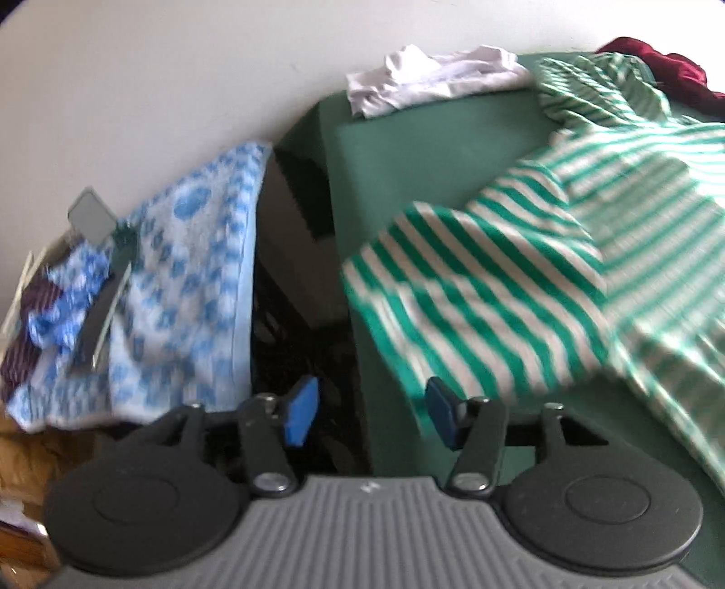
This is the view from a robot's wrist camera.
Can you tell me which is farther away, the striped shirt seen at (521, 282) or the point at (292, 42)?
That's the point at (292, 42).
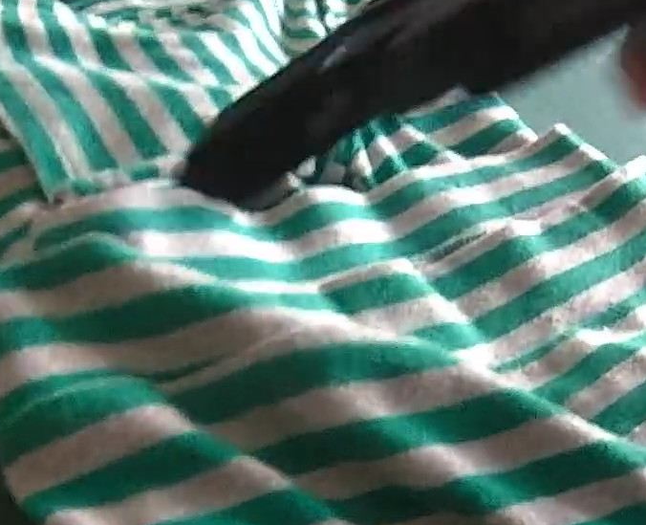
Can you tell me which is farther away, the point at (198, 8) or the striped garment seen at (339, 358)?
That's the point at (198, 8).
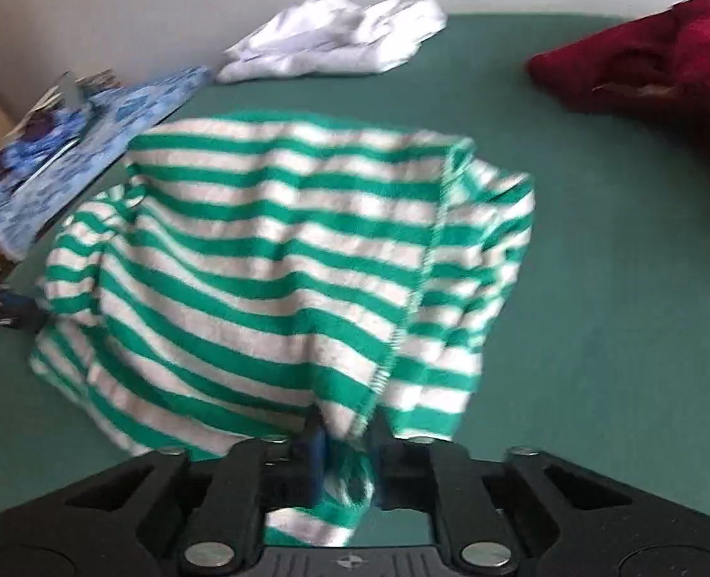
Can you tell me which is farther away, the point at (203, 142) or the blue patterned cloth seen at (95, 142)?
That's the blue patterned cloth seen at (95, 142).
